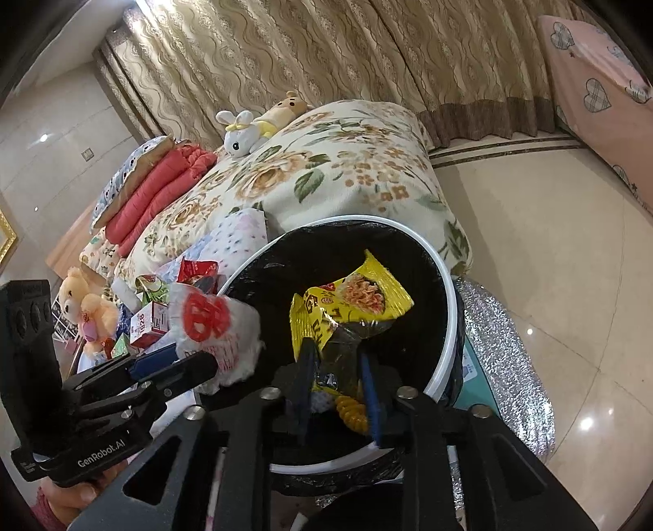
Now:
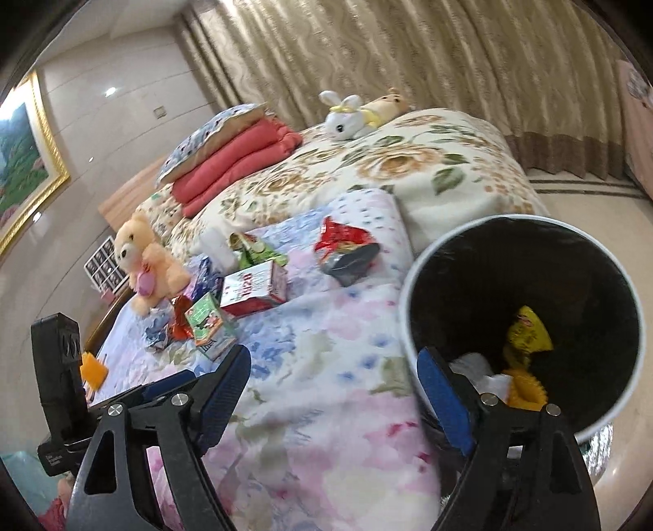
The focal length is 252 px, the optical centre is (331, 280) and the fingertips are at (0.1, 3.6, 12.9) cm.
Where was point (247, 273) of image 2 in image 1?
[141, 313]
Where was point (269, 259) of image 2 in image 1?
[158, 297]
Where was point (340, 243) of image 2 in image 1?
[193, 278]
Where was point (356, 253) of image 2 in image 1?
[200, 287]
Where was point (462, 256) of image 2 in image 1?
[269, 274]
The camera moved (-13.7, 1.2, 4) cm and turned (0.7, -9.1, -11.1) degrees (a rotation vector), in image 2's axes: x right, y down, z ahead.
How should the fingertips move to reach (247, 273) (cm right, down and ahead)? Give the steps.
Same point in image 1: (141, 313)
Lens distortion: too large to triangulate
Depth by eye: about 29.6 cm
Right of the camera: about -10.3 cm
Down from the camera: about -0.9 cm
From the fingertips = (right, down, depth) - fingertips = (-10.3, -0.9, 29.6) - (0.1, 3.6, 12.9) = (-10.4, -4.5, 16.7) cm
Is that point where the fingertips would close? no
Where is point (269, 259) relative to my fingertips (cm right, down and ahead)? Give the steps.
Same point in image 1: (158, 297)
Lens distortion: too large to triangulate
Depth by eye: about 35.0 cm
Right of the camera: about -8.9 cm
Down from the camera: about -3.1 cm
From the fingertips = (right, down, depth) - fingertips = (-8.9, -3.1, 35.0) - (0.1, 3.6, 12.9) = (-9.0, -6.7, 22.1) cm
Is that point where the fingertips would close? no
